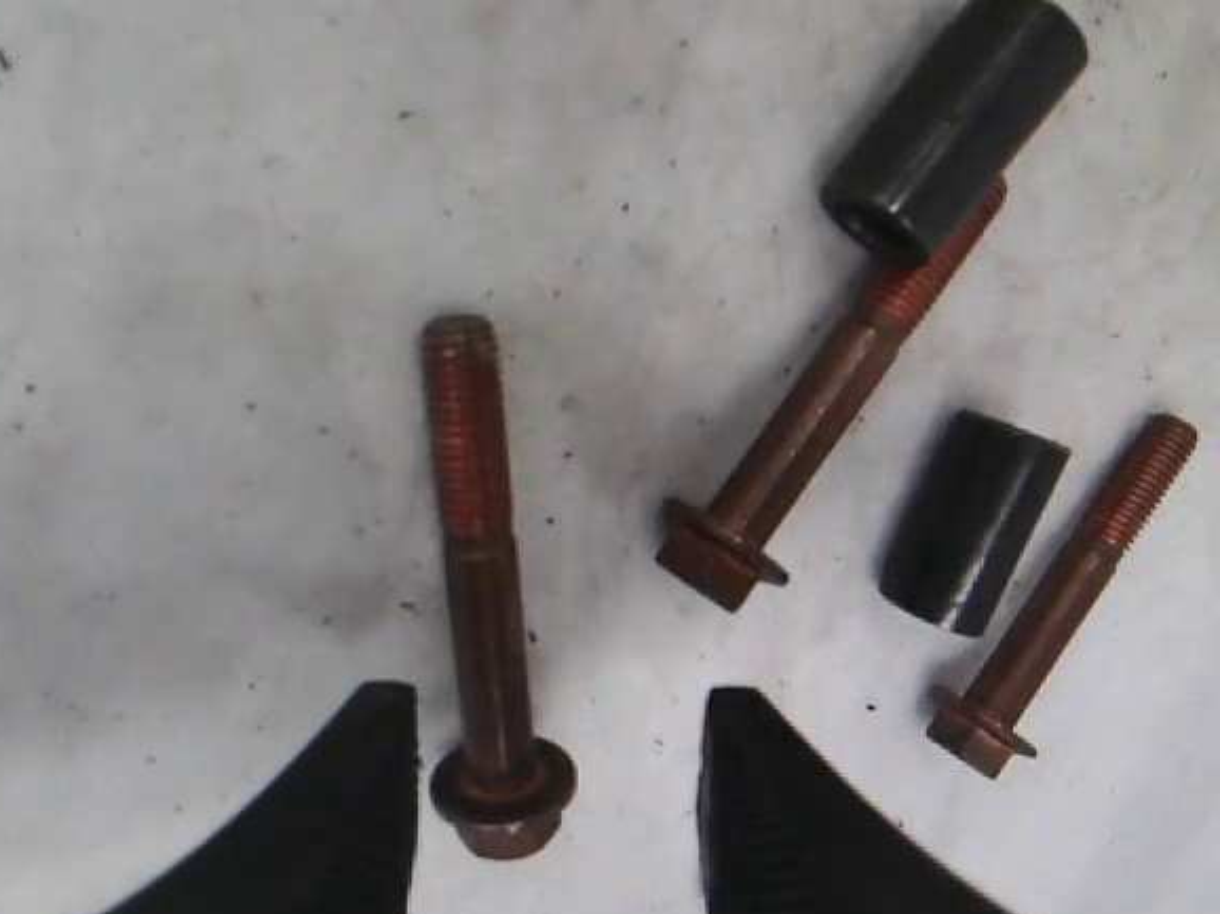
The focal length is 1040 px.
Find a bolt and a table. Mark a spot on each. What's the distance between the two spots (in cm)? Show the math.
Bolt: pixel (482, 570), depth ≈ 13.0 cm
Table: pixel (123, 315), depth ≈ 10.9 cm
Difference across the image ≈ 4.6 cm
Depth difference = 13.0 - 10.9 = 2.1 cm
Distance = sqrt(difference across the image^2 + depth difference^2) = sqrt(4.6^2 + 2.1^2) = 5.1 cm
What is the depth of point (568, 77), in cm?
12.1
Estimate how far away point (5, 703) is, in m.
0.12
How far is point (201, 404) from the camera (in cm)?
11.6
